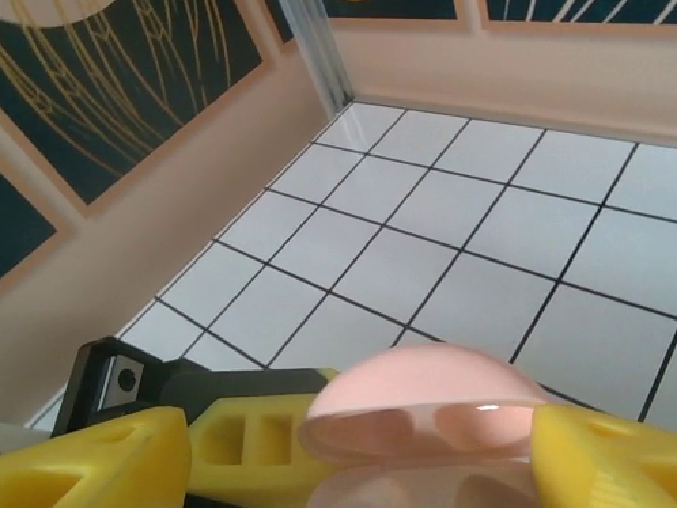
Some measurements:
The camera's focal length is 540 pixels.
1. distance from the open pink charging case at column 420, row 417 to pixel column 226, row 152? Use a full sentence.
The segment joining the open pink charging case at column 420, row 417 and pixel column 226, row 152 has a length of 68.9 cm.
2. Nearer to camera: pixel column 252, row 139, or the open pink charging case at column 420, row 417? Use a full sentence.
Comparing pixel column 252, row 139 and the open pink charging case at column 420, row 417, the smaller distance from the camera belongs to the open pink charging case at column 420, row 417.
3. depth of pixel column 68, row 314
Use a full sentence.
The camera is separated from pixel column 68, row 314 by 64.3 cm.
